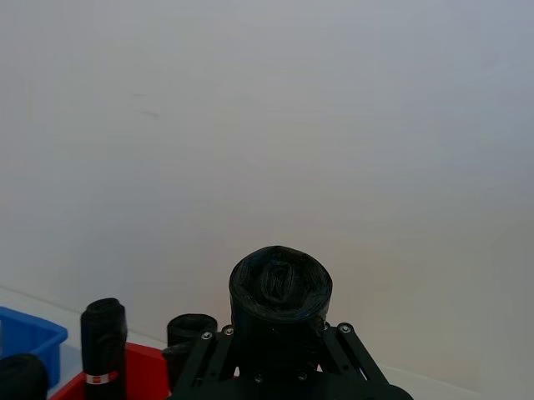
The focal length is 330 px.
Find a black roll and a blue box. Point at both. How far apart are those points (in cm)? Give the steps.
Black roll: at (104, 332), depth ≈ 30.9 cm
Blue box: at (25, 333), depth ≈ 42.1 cm
Gap across the image ≈ 16.5 cm
Depth gap = 42.1 - 30.9 = 11.2 cm
Straight-line distance = √(gap across the image² + depth gap²) = √(16.5² + 11.2²) = 19.9 cm
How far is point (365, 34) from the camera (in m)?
0.347
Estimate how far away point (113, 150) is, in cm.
47.6
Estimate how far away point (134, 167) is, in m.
0.470
